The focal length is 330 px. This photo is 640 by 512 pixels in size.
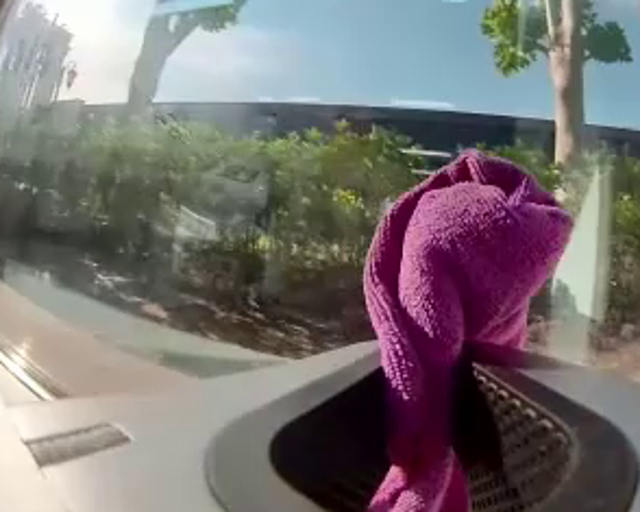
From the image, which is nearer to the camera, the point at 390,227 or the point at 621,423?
the point at 621,423

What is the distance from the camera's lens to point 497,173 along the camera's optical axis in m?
0.09

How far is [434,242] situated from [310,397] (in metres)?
0.05

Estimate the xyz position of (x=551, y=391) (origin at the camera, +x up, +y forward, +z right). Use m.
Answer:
(-0.036, 0.067, 0.053)

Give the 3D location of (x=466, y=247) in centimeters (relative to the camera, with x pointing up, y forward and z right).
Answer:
(0.1, 8.9, 4.2)

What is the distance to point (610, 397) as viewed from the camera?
5.7 centimetres

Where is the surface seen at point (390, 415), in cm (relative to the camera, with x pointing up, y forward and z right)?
(-4.7, 9.4, 1.8)

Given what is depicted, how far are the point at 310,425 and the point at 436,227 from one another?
6.1 centimetres

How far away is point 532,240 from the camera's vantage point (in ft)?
0.27

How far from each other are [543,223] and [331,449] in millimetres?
85

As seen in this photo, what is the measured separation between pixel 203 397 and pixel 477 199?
9.1 cm

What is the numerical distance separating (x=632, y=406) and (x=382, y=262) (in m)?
0.08

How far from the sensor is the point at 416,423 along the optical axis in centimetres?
9.0

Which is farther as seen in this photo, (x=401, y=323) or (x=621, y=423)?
(x=401, y=323)

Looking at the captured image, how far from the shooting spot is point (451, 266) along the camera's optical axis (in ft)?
0.30

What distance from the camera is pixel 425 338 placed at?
8.9 cm

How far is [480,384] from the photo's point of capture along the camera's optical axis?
0.272 ft

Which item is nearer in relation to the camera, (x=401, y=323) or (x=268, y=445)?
(x=268, y=445)

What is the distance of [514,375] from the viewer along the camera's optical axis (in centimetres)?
7.6

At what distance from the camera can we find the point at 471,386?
0.09m
